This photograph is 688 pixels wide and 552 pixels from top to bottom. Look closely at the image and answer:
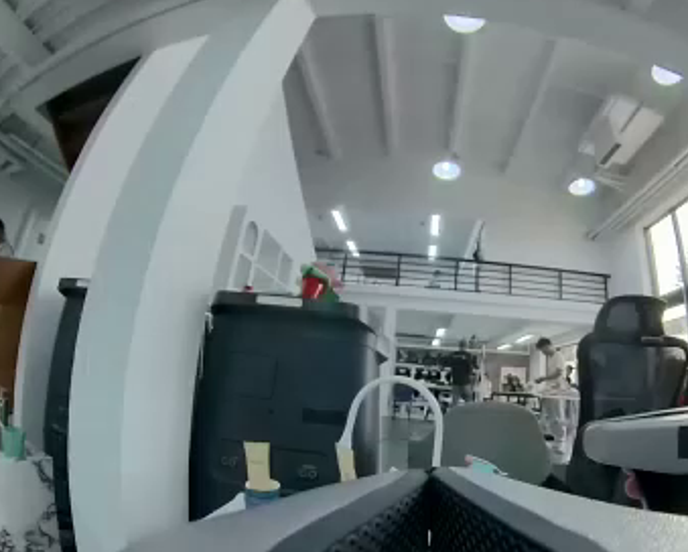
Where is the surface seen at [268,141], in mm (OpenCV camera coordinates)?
(-725, -1242, 2851)

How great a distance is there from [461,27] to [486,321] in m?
5.552

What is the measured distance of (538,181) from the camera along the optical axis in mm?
6199

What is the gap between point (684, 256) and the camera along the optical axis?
347.7cm

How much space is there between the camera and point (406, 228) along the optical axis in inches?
277.20

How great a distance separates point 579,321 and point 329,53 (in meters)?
7.491

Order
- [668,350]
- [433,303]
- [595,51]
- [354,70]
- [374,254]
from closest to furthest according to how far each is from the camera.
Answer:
[668,350] < [595,51] < [354,70] < [433,303] < [374,254]

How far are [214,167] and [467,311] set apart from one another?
611.7 centimetres

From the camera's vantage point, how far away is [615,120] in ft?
11.900

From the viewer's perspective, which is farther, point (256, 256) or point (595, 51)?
point (595, 51)

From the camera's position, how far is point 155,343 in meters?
0.704

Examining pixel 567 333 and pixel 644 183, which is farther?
pixel 567 333

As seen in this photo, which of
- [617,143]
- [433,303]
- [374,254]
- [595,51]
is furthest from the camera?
[374,254]

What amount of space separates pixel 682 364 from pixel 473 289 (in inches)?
235.72

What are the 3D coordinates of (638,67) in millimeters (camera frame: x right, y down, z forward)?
(4377, -3641, 3029)

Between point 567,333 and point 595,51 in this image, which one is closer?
point 595,51

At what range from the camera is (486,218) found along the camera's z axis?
6.451 meters

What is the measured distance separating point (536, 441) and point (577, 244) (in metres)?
7.264

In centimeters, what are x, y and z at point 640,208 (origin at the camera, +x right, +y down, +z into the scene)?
(587.3, -162.6, 438.0)

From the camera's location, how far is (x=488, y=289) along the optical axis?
6258mm

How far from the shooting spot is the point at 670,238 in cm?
387.2

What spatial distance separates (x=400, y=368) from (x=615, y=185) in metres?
6.216

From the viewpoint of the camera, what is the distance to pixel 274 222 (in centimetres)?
289.6
